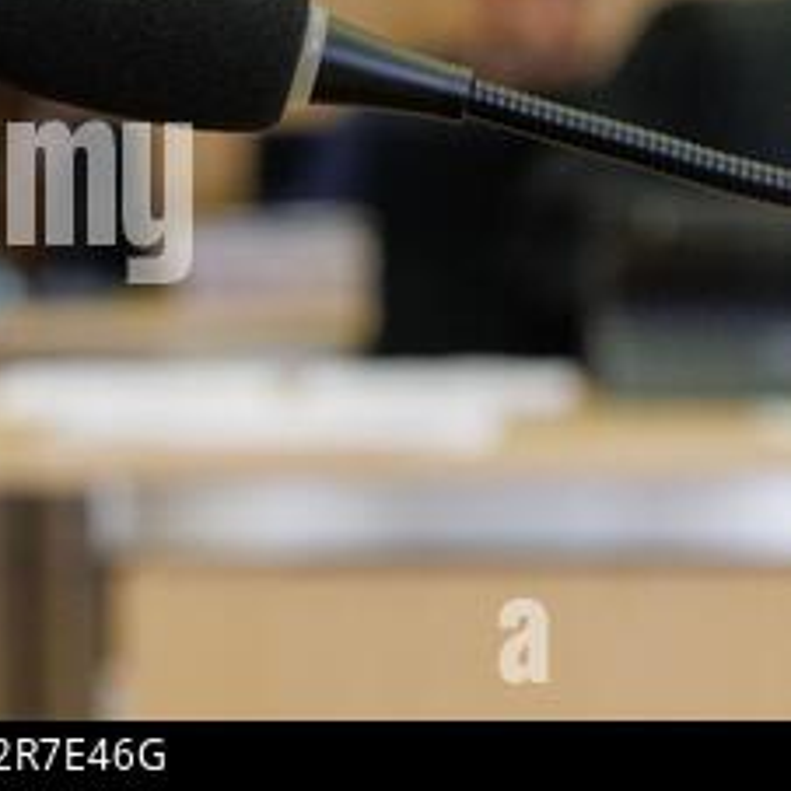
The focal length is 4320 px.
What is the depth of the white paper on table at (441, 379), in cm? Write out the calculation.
Endpoints: (300, 384), (585, 386)
Physical size ≈ 26.5 cm
Size in pixels = √((585 − 300)² + (386 − 384)²) = 285 px
Distance = focal length × physical size ÷ size in pixels = 4320 × 26.5 ÷ 285 = 401.7 cm
